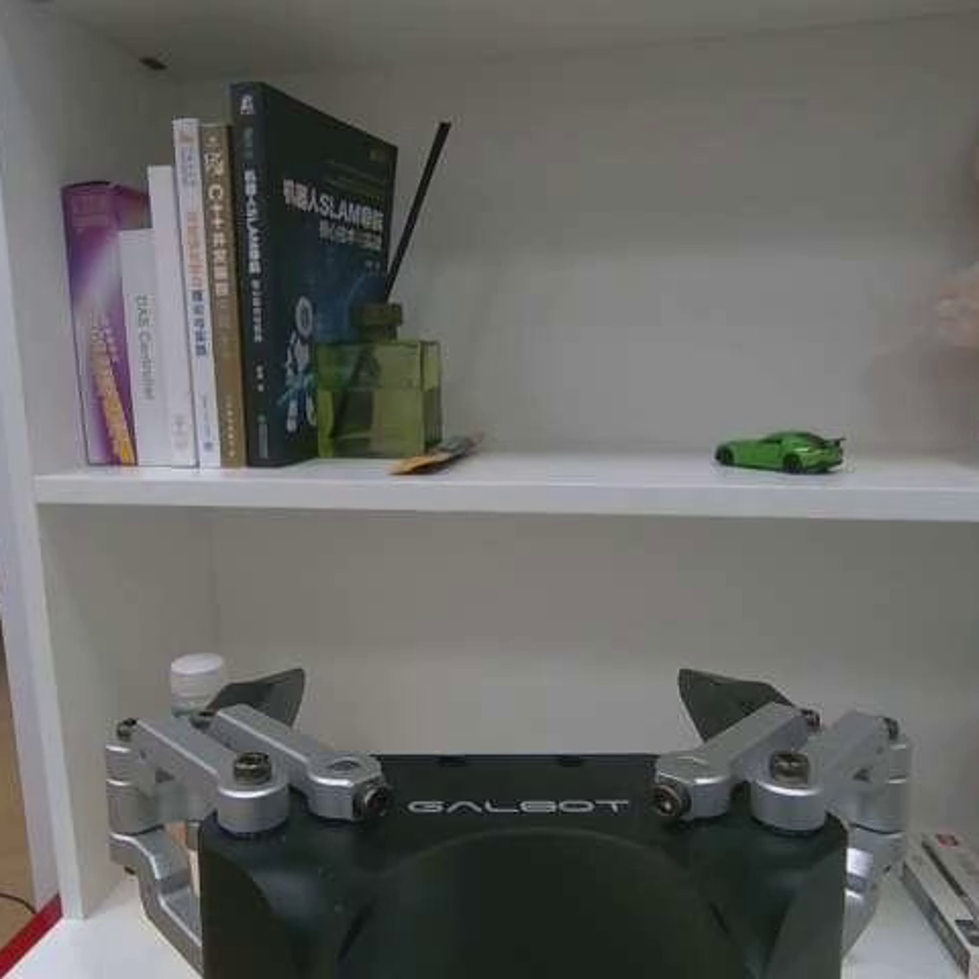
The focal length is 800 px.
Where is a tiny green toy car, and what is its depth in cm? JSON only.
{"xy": [786, 449], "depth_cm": 49.9}
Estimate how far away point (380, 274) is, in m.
0.704
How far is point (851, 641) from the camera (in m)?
0.692
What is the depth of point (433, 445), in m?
0.618
